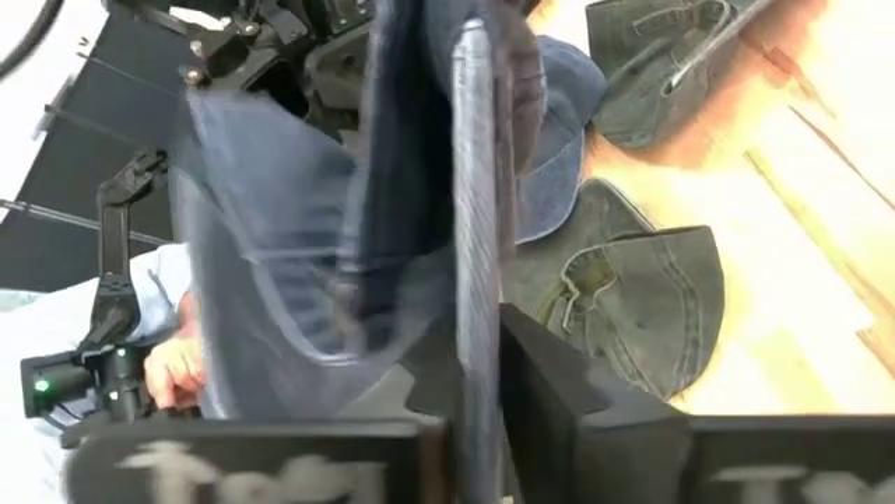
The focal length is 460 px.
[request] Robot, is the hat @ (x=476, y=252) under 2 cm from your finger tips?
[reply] no
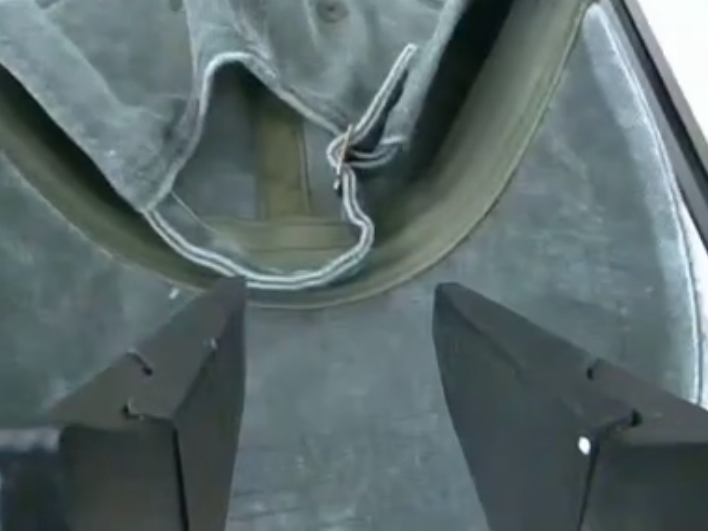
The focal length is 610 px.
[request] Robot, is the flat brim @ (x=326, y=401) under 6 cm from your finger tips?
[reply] yes
